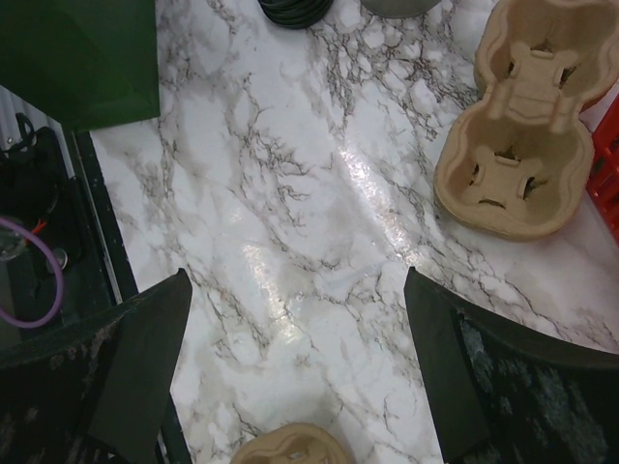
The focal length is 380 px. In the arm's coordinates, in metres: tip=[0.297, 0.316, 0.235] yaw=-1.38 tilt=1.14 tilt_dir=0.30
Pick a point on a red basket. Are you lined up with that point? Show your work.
Red basket: at (603, 186)
Where the gripper would land if lowered straight down: (360, 312)
Offset right in the image ≈ 0.198 m
Offset up in the image ≈ 0.089 m
Image right, in the arm's axes = (cos(yaw), sin(yaw)) = (cos(-1.38), sin(-1.38)) = (0.190, -0.982)
Image up, in the arm's axes = (-sin(yaw), cos(yaw)) = (0.982, 0.190)
Move = offset right * image right + offset up * image up = 0.198 * (0.190, -0.982) + 0.089 * (0.982, 0.190) = (0.125, -0.178) m
New position = tip + move = (0.297, 0.316) + (0.125, -0.178) = (0.422, 0.138) m
Length of the move = sqrt(0.125^2 + (-0.178)^2) = 0.218 m
Lined up (within 0.02 m)? 0.218 >= 0.02, so no
